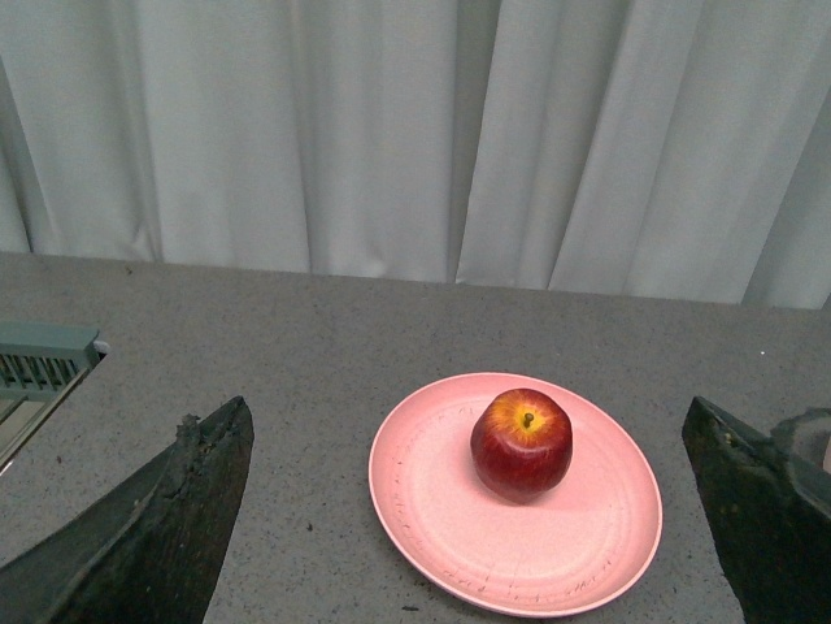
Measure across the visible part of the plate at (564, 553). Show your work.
Real span ≈ 22.3 cm
Opposite edges: (376, 439), (654, 550)
Apparent span = √((654 − 376)² + (550 − 439)²) = 299 px
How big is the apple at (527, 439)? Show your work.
Real span ≈ 8.3 cm
Opposite edges: (484, 483), (560, 407)
Apparent span = √((560 − 484)² + (483 − 407)²) = 107 px
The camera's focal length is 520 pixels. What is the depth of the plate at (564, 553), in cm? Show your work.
Distance = focal length × real span ÷ apparent span = 520 × 22.3 ÷ 299 = 38.8 cm
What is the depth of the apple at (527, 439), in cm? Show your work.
Distance = focal length × real span ÷ apparent span = 520 × 8.3 ÷ 107 = 40.3 cm
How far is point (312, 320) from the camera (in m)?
0.627
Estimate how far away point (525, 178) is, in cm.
62.3
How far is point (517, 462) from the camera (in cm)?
37.7
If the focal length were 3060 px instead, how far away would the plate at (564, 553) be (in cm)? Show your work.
Distance = focal length × real span ÷ apparent span = 3060 × 22.3 ÷ 299 = 228.2 cm
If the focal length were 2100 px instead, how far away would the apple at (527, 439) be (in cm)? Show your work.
Distance = focal length × real span ÷ apparent span = 2100 × 8.3 ÷ 107 = 162.9 cm
